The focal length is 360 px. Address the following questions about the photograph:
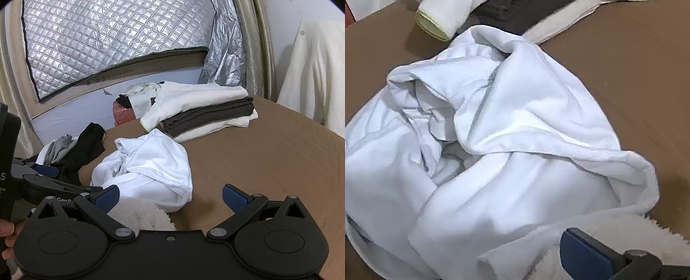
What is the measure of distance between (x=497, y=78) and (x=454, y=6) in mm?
143

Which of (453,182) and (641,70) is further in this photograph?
(641,70)

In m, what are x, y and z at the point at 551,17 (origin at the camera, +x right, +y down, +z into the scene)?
(0.049, -0.158, 0.457)

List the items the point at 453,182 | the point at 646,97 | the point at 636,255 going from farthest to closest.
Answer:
the point at 646,97
the point at 453,182
the point at 636,255

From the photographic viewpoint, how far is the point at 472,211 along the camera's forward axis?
10.26 inches

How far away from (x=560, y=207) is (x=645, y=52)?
279 millimetres

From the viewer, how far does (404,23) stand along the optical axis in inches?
22.01

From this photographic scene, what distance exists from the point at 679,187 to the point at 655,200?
0.145 feet

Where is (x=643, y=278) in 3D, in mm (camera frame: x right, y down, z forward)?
(34, 35, 87)

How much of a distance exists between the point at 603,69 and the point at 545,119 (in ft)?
0.549

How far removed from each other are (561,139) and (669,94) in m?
0.184

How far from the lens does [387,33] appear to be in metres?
0.544

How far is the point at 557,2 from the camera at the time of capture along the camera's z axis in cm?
44.3

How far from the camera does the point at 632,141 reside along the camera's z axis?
0.355 meters

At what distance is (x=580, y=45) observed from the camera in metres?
0.466

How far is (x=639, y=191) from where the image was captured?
295mm

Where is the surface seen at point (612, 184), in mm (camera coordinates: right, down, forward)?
(81, 36, 298)

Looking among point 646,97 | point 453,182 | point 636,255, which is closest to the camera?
point 636,255

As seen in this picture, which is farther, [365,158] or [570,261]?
[365,158]

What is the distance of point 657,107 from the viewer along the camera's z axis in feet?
1.261

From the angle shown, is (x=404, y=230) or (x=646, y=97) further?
(x=646, y=97)

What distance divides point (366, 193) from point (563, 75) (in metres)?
0.213

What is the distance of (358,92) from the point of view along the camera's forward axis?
45.9 centimetres
